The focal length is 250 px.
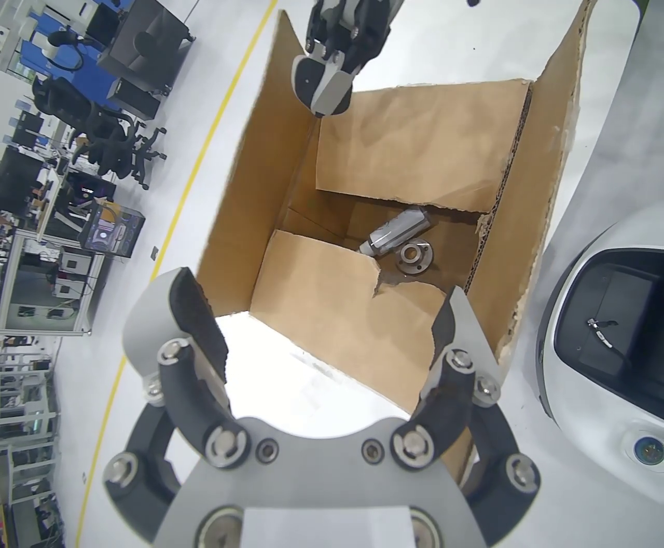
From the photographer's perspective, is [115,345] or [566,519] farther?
[115,345]

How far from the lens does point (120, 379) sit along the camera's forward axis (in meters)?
2.25

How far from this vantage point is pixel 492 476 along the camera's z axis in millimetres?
64

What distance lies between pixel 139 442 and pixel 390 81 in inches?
23.88

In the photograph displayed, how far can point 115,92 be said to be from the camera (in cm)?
264.7

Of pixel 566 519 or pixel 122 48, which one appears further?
pixel 122 48

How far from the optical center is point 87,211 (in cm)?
245.5

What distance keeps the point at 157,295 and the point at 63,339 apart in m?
5.38

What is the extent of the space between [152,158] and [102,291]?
1690mm

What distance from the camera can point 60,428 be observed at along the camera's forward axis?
312.3 cm

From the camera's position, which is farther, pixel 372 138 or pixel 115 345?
pixel 115 345

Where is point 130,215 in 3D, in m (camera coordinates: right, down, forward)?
(-1.966, -0.635, 2.452)

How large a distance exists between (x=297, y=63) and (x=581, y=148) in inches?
14.39

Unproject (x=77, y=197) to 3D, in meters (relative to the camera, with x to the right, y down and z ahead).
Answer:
(-3.161, -1.018, 2.983)

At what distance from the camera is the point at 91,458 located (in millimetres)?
2398

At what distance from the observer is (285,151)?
0.29 meters

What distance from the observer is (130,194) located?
9.480ft

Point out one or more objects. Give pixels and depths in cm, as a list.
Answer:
- silver cylinder [399,231]: 36.2 cm
- round metal flange [413,256]: 37.7 cm
